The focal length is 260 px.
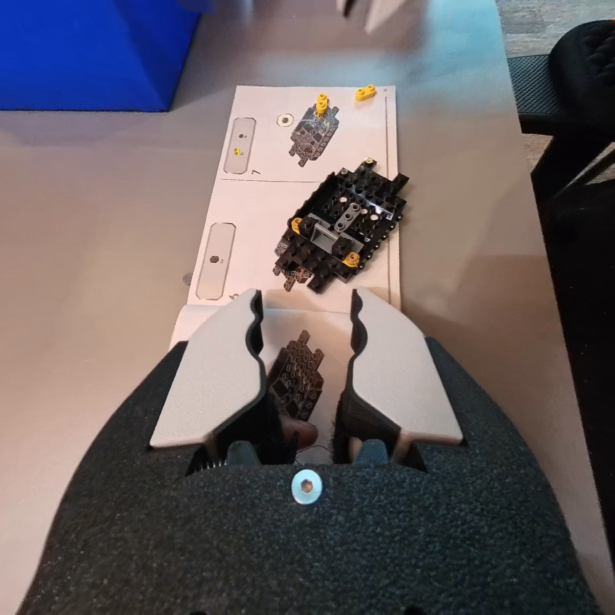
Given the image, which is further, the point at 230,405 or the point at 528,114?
the point at 528,114

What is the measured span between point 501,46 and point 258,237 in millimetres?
259

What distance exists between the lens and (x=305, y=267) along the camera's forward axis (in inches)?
6.06

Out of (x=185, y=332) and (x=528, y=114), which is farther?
(x=528, y=114)

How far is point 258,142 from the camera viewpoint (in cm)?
19.6

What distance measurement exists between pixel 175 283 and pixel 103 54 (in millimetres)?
165

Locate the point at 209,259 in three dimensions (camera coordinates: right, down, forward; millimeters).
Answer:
(-64, -31, 168)

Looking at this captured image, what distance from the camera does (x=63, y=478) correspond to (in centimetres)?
13.4

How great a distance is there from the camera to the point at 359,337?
0.100 m

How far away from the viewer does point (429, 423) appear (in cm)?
6.5

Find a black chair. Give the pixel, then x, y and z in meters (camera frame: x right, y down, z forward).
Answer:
(572, 166), at (0.302, -0.161, 0.294)

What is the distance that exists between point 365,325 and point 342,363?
0.049 meters

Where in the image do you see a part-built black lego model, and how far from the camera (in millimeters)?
(342, 229), 158 millimeters

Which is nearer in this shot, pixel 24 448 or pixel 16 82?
pixel 24 448

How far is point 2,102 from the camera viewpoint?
0.216 m

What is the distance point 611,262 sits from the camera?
5.94 inches

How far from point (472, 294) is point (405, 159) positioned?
0.349 ft

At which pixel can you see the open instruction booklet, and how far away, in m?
(253, 206), 0.179 m

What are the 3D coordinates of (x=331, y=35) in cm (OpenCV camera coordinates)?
(2.2, -24.2, 23.0)

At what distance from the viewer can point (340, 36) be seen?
0.229 meters

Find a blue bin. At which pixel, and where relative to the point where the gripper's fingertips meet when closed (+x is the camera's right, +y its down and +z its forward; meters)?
(83, 53), offset (-0.151, -0.163, 0.030)
